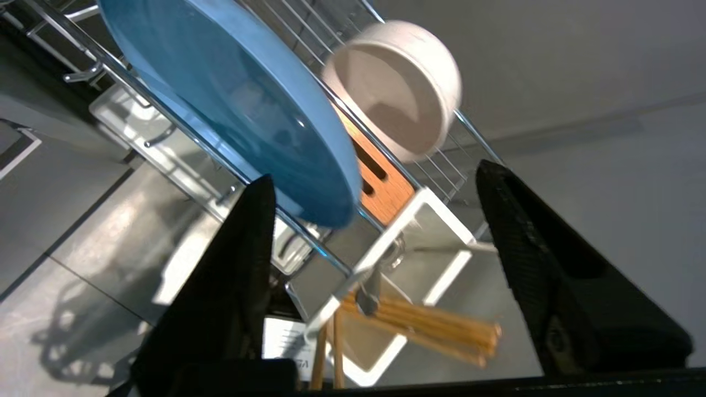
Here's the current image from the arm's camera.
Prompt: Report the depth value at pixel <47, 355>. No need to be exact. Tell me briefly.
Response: Somewhere near 28 in.

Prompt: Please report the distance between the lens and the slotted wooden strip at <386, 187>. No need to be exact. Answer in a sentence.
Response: It's roughly 11 in from the lens.

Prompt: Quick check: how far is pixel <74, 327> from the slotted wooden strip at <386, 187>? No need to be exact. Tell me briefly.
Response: Roughly 30 in in a straight line.

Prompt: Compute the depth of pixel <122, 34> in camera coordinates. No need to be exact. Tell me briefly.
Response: Estimated at 9 in.

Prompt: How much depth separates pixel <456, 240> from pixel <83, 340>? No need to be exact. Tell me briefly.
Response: Estimated 16 in.

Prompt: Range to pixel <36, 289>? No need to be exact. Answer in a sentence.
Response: The depth is 28 in.

